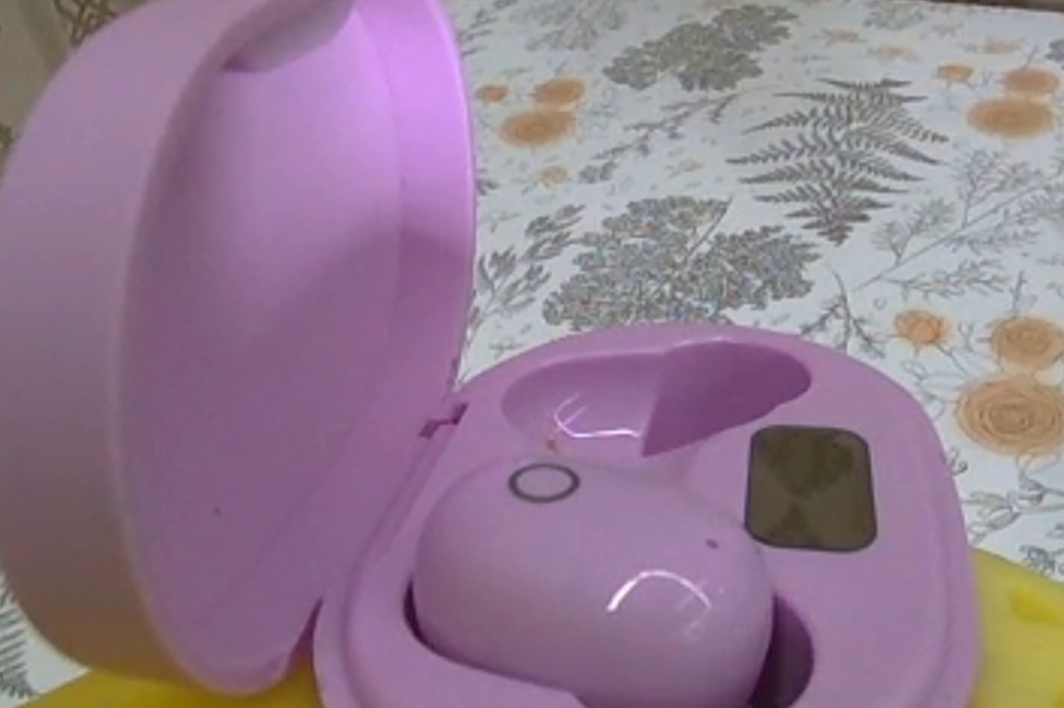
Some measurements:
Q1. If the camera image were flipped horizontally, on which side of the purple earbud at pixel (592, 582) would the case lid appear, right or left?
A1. Right

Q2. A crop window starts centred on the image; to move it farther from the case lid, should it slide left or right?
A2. Right

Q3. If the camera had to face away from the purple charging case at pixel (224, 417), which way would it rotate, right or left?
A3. Right

